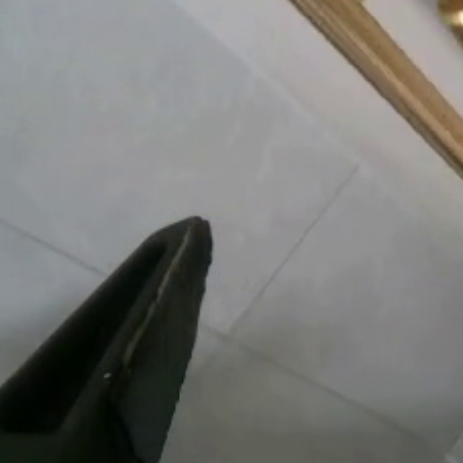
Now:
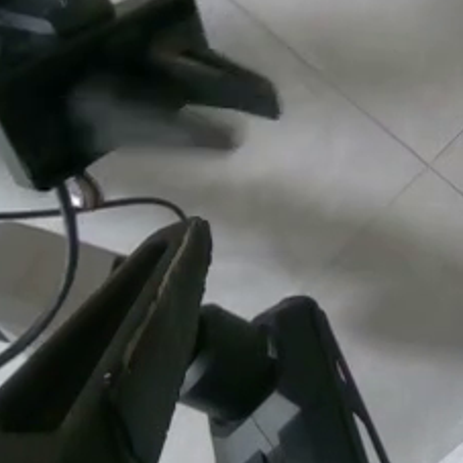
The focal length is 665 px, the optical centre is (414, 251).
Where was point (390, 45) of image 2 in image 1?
[161, 222]
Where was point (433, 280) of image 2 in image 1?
[254, 454]
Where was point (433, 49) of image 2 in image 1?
[210, 220]
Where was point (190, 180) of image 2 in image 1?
out of view
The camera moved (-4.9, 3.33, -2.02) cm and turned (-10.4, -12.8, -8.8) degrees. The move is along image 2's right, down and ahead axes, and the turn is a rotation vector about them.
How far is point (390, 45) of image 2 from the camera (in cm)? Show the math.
Match in image 1: (161, 222)
Lens distortion: small
Corrected for the turn = (161, 222) rotated by (10.4, 12.8, 8.8) degrees = (332, 77)
Disparity in x = 332 - 390 = -58 px
Pixels from centre = 332 - 414 = -82 px
Depth = (focal length · move right - pixels from centre · move ahead) / disparity = (665 · (-4.9) - (-82) · (-2.02)) / (-58) = (-3258.5 - 165.64) / (-58) = -3424.14 / (-58) = 59.0 cm
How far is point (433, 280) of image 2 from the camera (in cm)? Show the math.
Match in image 1: (254, 454)
Lens distortion: small
Corrected for the turn = (254, 454) rotated by (10.4, 12.8, 8.8) degrees = (390, 310)
Disparity in x = 390 - 433 = -43 px
Pixels from centre = 390 - 414 = -24 px
Depth = (focal length · move right - pixels from centre · move ahead) / disparity = (665 · (-4.9) - (-24) · (-2.02)) / (-43) = (-3258.5 - 48.48) / (-43) = -3306.98 / (-43) = 76.9 cm
